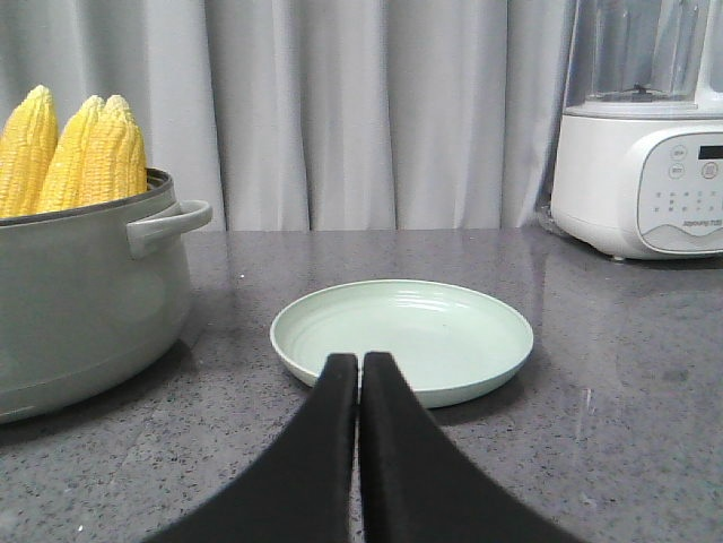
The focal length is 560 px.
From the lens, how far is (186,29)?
2.415 feet

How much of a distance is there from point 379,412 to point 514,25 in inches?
29.73

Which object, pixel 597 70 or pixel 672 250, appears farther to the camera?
pixel 597 70

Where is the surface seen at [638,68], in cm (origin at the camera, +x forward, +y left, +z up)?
(70.5, -35.0, 23.4)

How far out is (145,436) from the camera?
13.68 inches

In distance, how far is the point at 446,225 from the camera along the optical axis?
834 millimetres

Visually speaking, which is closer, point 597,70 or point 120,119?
point 120,119

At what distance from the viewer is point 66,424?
0.36 m

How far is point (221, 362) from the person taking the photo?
436mm

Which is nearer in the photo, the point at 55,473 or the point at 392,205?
the point at 55,473

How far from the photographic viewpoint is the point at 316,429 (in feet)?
0.28

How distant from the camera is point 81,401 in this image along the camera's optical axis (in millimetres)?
368

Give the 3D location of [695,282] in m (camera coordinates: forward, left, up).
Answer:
(0.596, -0.356, -0.029)

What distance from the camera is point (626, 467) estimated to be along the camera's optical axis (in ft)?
1.03

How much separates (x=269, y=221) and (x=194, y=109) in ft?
0.61

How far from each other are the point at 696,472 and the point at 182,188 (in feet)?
2.28

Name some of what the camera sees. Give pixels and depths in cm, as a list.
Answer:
- white appliance [644,170]: 59.6 cm

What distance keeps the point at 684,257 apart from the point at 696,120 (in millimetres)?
152
